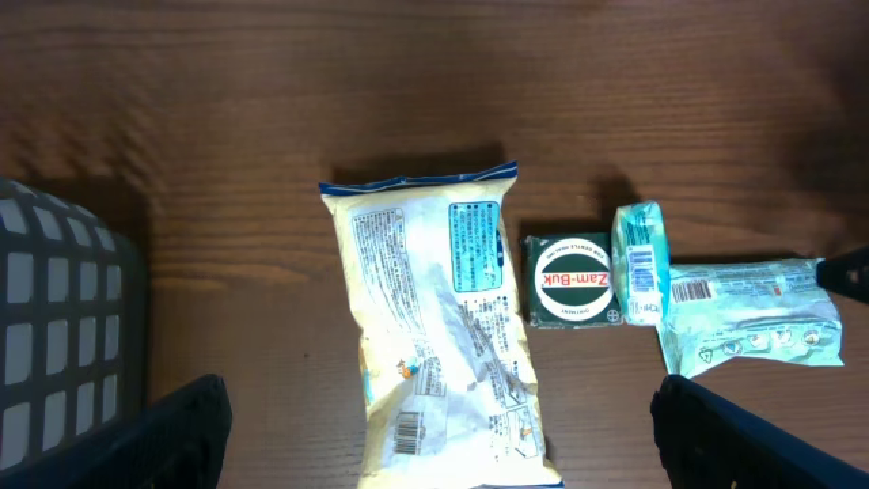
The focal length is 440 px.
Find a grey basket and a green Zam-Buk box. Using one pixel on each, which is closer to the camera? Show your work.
Grey basket: at (74, 280), depth ≈ 23.5 cm
Green Zam-Buk box: at (572, 298), depth ≈ 29.6 cm
Depths: 23.5 < 29.6
Closer: grey basket
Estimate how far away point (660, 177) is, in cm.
33.1
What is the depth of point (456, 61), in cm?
34.1
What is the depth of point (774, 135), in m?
0.335
